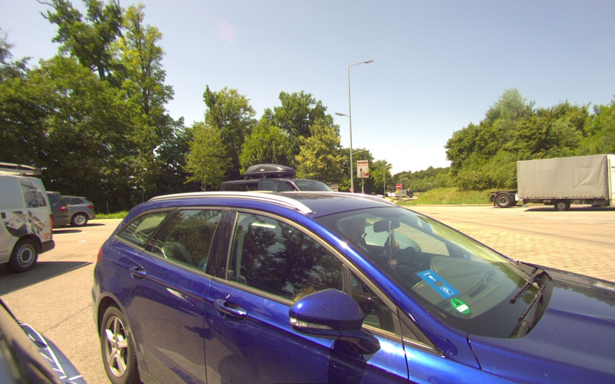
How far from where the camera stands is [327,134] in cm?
2497

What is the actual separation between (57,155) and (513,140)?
2046 inches

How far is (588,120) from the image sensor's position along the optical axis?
37.0 meters

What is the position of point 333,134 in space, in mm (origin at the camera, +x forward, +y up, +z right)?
(24620, 4198, 2356)

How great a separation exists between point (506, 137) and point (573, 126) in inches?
291

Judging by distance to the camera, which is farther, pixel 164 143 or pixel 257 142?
pixel 164 143

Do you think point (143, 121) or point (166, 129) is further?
point (166, 129)

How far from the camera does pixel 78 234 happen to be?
42.8 ft

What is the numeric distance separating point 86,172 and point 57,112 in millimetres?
4950

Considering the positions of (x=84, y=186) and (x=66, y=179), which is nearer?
(x=66, y=179)

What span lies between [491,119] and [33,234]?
56280 millimetres

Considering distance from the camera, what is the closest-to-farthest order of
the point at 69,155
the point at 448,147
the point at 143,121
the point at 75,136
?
1. the point at 69,155
2. the point at 75,136
3. the point at 143,121
4. the point at 448,147

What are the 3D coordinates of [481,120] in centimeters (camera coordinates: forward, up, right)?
(4940, 1059, 2759)

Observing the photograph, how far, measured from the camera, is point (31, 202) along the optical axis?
662 centimetres

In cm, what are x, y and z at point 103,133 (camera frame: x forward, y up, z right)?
(2760, 481, -1718)

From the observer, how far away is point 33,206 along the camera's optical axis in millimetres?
6654

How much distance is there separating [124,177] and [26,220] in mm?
23831

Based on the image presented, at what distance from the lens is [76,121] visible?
28.8 m

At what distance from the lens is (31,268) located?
6.65 m

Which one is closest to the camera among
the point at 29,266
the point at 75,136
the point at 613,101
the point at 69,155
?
the point at 29,266

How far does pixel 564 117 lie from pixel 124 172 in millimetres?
50937

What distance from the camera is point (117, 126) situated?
93.9 feet

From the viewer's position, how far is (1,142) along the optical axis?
20647 mm
